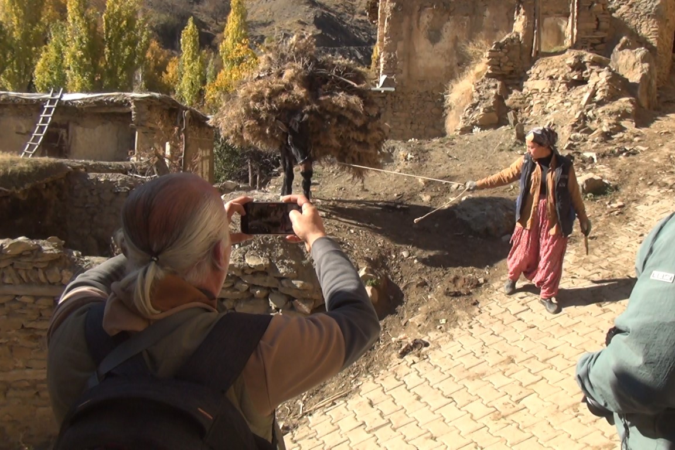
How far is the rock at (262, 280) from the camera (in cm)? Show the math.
Edge pixels: (240, 276), (279, 283)
Physical span ≈ 40.9 cm
Span in the image = √((279 - 240)² + (283 - 276)²) = 40 px
Focal length ≈ 620 px
Distance from the camera = focal length × physical span / span in the image = 620 × 40.9 / 40 = 634.0 cm
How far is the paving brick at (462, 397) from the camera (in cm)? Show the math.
Edge pixels: (457, 407), (476, 396)
Physical span ≈ 17.7 cm
Span in the image = √((476 - 457)² + (407 - 396)²) = 22 px
Distance from the camera = focal length × physical span / span in the image = 620 × 17.7 / 22 = 498.8 cm
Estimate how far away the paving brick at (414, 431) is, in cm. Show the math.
Edge pixels: (399, 431), (427, 425)
Physical span ≈ 20.7 cm
Span in the image = √((427 - 399)² + (431 - 425)²) = 29 px
Distance from the camera = focal length × physical span / span in the image = 620 × 20.7 / 29 = 442.6 cm
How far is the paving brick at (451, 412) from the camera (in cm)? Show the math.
Edge pixels: (434, 411), (467, 414)
Physical span ≈ 25.1 cm
Span in the image = √((467 - 434)² + (414 - 411)²) = 33 px
Distance from the camera = focal length × physical span / span in the image = 620 × 25.1 / 33 = 471.6 cm
